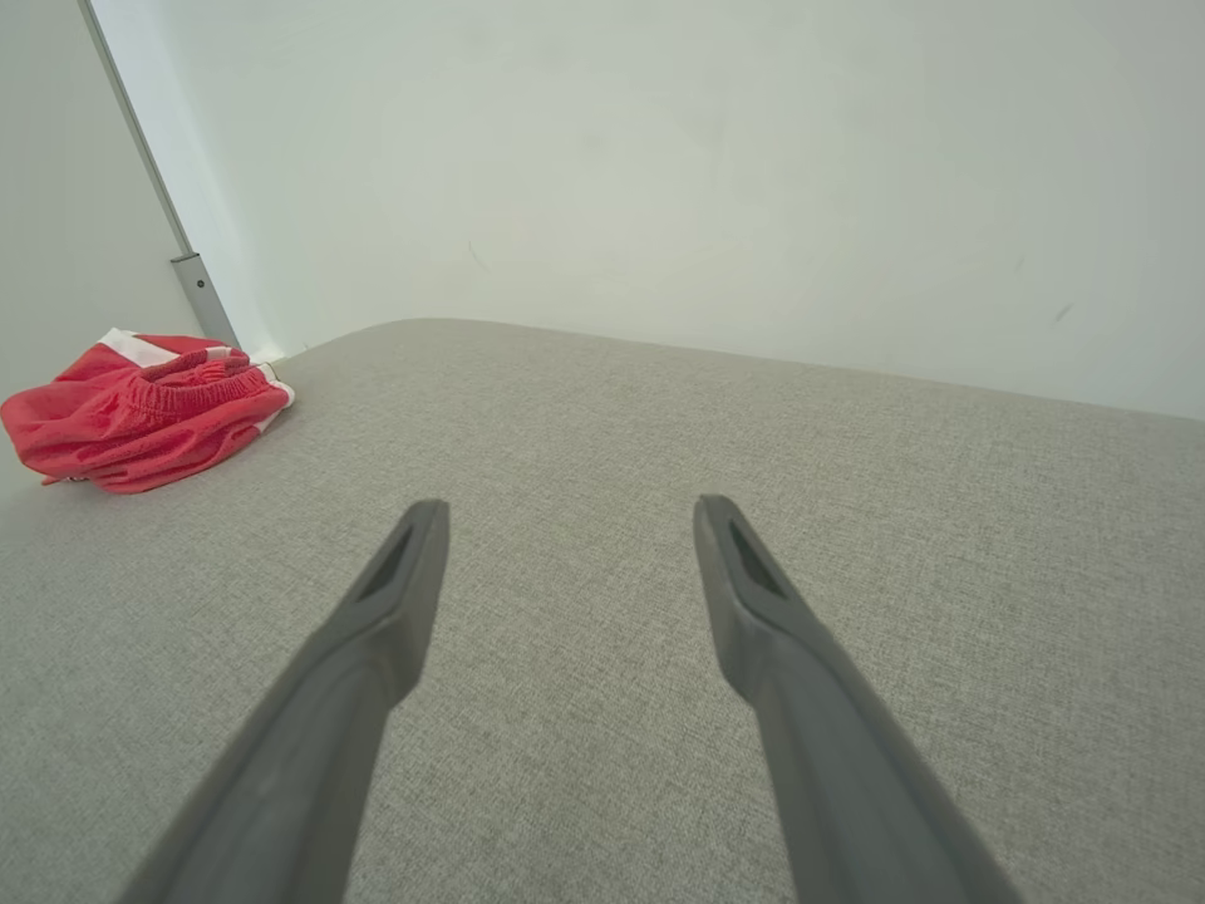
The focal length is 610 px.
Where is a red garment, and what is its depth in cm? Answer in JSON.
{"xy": [160, 403], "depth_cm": 34.9}
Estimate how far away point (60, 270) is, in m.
0.81
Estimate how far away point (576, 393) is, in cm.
37.8
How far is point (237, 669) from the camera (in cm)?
23.2
